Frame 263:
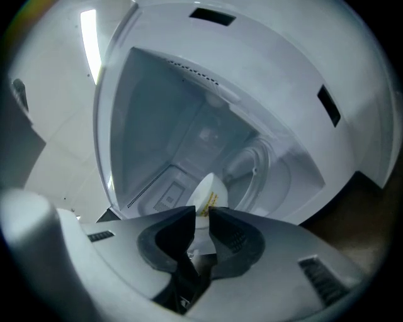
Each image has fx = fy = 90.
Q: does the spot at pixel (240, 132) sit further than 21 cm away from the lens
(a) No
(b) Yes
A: (b)
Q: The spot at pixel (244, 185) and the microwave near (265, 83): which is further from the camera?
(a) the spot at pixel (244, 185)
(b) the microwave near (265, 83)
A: (a)
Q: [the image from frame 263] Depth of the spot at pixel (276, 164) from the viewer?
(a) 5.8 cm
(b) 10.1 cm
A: (b)
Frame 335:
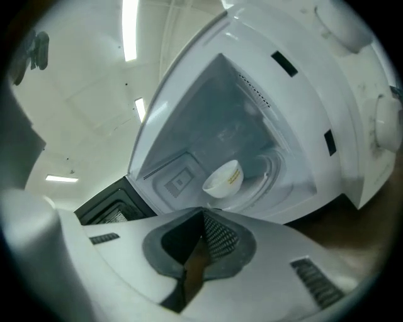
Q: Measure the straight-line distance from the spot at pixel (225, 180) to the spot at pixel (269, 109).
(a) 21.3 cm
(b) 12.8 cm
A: (b)
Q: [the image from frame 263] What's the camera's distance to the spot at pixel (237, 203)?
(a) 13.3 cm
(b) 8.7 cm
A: (a)
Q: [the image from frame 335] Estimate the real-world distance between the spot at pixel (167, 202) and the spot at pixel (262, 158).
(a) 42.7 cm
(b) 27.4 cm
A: (b)
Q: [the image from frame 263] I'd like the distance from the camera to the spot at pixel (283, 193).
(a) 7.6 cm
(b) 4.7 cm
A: (a)
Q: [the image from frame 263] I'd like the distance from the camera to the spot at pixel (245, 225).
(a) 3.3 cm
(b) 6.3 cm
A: (b)
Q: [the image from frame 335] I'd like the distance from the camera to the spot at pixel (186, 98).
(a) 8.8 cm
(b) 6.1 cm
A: (a)
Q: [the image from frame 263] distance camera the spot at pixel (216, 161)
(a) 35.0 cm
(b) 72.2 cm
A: (a)
